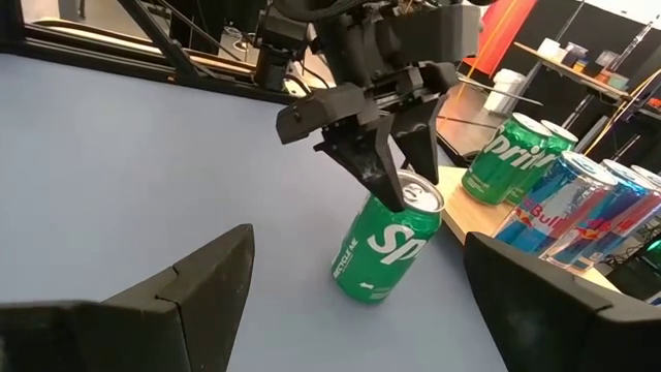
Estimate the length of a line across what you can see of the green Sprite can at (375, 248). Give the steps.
Real span ≈ 12.5 cm
Edge pixels: (345, 291), (426, 180)
Span in the image = sqrt((426 - 345)^2 + (291 - 180)^2) = 137 px
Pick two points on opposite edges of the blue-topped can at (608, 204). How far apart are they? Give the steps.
Real span ≈ 11.3 cm
Edge pixels: (576, 258), (630, 169)
Span in the image = sqrt((630 - 576)^2 + (258 - 169)^2) = 104 px
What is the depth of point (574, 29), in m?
3.777
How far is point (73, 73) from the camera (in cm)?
45.9
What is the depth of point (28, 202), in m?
0.276
